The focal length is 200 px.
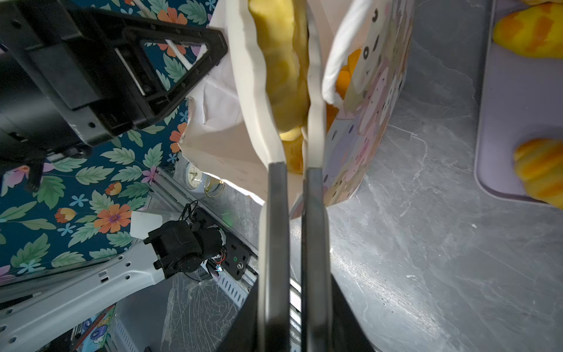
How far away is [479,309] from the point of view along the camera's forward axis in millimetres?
272

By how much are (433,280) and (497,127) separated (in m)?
0.227

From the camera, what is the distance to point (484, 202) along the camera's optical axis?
0.279 meters

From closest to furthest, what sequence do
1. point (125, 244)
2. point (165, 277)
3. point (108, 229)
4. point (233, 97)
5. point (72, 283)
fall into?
point (233, 97), point (72, 283), point (165, 277), point (108, 229), point (125, 244)

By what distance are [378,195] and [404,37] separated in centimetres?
22.9

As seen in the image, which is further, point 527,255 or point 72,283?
point 72,283

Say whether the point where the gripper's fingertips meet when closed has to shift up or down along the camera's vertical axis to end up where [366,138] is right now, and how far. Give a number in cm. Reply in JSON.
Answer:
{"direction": "up", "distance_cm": 7.8}

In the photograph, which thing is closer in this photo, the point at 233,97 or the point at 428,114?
the point at 233,97

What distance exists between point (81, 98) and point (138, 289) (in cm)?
33.7

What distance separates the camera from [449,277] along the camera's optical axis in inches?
11.38

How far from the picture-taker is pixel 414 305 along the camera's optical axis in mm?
304

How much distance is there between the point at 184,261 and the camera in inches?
13.93

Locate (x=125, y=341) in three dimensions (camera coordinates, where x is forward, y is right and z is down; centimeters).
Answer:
(60.5, -52.3, 49.2)

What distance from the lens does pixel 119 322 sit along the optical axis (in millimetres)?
625

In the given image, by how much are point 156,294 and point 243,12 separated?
0.722m

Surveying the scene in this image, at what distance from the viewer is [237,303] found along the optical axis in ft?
1.441

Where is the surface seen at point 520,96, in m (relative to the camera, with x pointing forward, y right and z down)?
(0.269, 0.308, -0.094)

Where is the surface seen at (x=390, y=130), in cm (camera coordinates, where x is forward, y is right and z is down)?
(33.9, 16.3, -6.4)

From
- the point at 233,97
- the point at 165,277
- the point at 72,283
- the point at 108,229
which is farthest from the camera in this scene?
the point at 108,229

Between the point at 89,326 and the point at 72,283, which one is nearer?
the point at 72,283

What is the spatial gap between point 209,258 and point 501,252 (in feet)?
1.694

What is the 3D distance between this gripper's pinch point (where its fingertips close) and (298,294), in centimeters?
33.9

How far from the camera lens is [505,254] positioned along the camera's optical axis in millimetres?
265

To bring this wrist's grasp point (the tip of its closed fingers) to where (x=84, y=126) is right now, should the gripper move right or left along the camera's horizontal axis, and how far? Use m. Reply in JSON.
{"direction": "left", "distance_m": 0.122}

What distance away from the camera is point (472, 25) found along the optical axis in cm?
30.1

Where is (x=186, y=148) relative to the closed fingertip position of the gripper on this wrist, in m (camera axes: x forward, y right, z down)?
(0.068, -0.088, -0.067)

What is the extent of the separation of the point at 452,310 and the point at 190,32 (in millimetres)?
442
